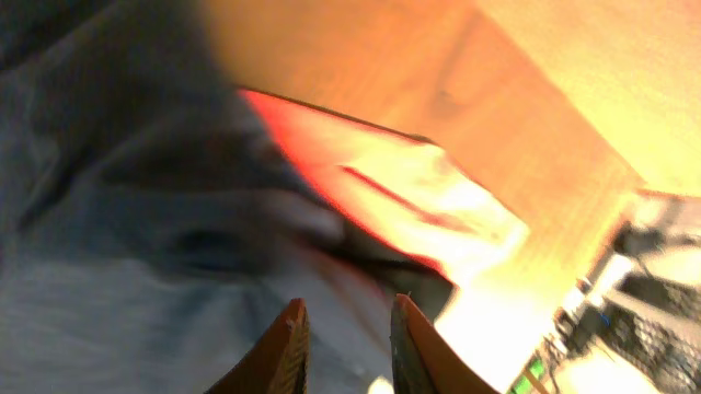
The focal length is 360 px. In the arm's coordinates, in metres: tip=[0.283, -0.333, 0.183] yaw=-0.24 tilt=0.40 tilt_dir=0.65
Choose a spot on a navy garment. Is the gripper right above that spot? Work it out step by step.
Navy garment: at (169, 230)
Going straight down, the gripper lands at: (284, 211)
Gap right in the picture: about -0.084 m
Gap up in the picture: about -0.012 m
Picture right, in the arm's axes = (cos(yaw), sin(yaw)) = (cos(-0.24), sin(-0.24)) = (0.971, -0.238)
Picture up, in the arm's axes = (-sin(yaw), cos(yaw)) = (0.238, 0.971)
Move = gap right * picture right + gap up * picture up = -0.084 * (0.971, -0.238) + (-0.012) * (0.238, 0.971) = (-0.084, 0.008) m
New position = tip + move = (0.283, -0.333) + (-0.084, 0.008) = (0.199, -0.325) m
Distance to move = sqrt((-0.084)^2 + 0.008^2) = 0.084 m
Lined up (within 0.02 m)? 0.084 >= 0.02, so no
